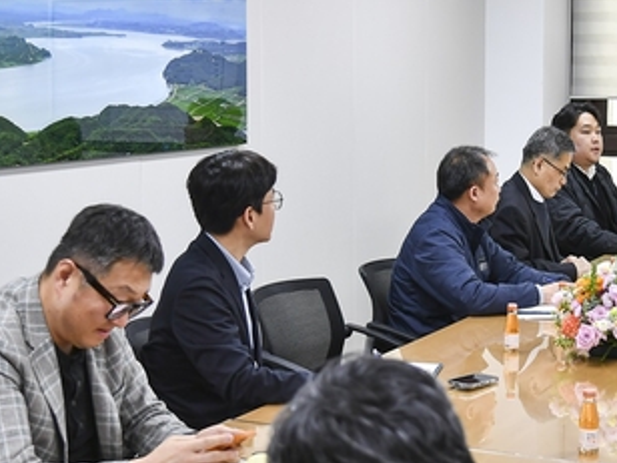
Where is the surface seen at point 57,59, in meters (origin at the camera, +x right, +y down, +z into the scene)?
(-0.99, -0.68, 5.01)

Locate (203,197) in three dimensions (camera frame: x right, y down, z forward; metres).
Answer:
(-0.32, -0.10, 3.84)

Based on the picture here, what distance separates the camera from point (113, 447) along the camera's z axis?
10.2 feet

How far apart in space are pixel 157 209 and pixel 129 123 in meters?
0.43

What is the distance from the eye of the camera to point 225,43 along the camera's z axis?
5.95 m

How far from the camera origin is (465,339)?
457cm

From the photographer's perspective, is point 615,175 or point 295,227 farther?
point 615,175

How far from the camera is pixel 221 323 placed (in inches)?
147

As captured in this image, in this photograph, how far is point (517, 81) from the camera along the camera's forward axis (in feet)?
27.9

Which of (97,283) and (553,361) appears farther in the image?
(553,361)

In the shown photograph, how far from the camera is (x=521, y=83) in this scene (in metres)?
8.49

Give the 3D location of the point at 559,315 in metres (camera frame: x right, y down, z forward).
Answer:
(0.88, 0.29, 4.28)

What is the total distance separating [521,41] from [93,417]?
5978 millimetres

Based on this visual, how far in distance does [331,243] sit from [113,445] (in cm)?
389

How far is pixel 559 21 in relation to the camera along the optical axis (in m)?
8.62

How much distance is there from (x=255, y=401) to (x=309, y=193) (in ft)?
10.1

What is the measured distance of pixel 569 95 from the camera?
8.90 meters

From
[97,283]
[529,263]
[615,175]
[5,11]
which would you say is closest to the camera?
[97,283]

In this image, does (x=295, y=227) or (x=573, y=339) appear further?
(x=295, y=227)

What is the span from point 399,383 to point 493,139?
7.29m

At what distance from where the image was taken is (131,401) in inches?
127

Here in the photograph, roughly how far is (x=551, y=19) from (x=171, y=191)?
12.6ft

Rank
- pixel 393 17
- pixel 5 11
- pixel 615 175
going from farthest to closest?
1. pixel 615 175
2. pixel 393 17
3. pixel 5 11
